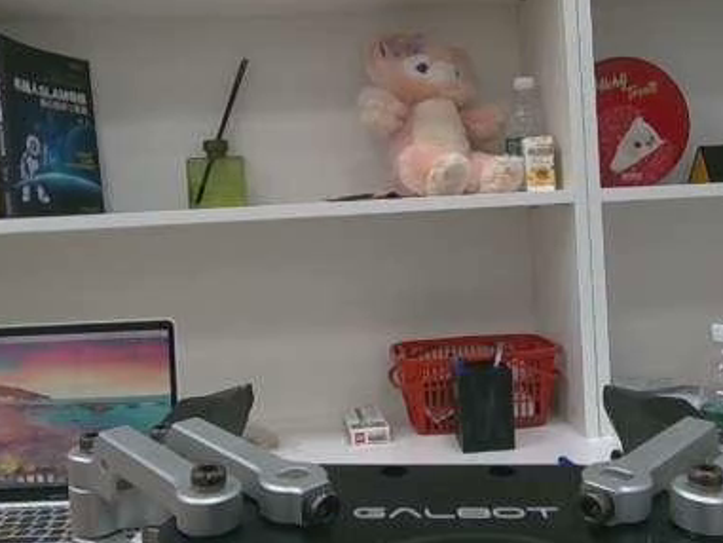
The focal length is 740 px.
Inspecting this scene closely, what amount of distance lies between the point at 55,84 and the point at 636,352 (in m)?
1.031

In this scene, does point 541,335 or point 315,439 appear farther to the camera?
point 541,335

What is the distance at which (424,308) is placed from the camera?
4.067 feet

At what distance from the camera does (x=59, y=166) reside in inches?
43.60

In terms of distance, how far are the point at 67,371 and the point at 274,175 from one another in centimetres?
47.7

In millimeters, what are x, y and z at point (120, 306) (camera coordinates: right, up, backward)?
(-387, -56, -1216)

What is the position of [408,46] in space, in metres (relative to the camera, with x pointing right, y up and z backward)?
(0.074, 0.348, -1.130)

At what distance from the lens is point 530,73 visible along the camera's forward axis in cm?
117.2

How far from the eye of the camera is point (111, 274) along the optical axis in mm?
1214

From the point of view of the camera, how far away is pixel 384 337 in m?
1.240

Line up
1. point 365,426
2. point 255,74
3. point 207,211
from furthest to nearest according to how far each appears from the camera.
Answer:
1. point 255,74
2. point 365,426
3. point 207,211

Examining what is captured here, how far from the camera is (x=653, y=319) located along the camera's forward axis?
1.259 metres

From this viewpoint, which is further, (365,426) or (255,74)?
(255,74)

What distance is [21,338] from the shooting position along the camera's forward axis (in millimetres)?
883

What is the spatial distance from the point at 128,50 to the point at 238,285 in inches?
16.53

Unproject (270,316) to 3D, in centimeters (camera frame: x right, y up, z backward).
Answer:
(-14.8, -7.2, -122.9)

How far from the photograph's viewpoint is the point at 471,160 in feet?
3.520

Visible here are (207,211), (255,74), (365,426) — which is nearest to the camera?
(207,211)

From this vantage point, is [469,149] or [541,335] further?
[541,335]

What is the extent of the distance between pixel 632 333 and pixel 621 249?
0.145 meters

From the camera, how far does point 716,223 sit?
1.253 meters

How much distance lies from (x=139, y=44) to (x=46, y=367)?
57.1 centimetres

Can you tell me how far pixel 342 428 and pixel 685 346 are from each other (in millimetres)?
607
